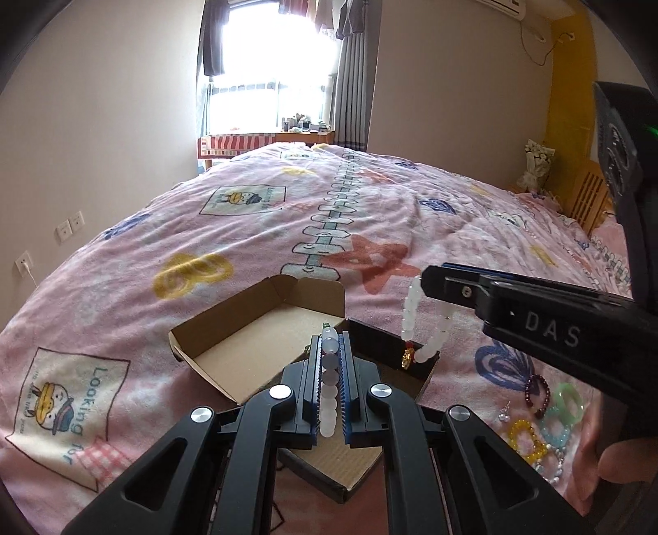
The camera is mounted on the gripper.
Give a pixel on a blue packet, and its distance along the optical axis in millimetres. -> not in the image
Where in the image do you see an open cardboard box, and how far from the camera (in millimetres)? -> 263,329, 261 mm
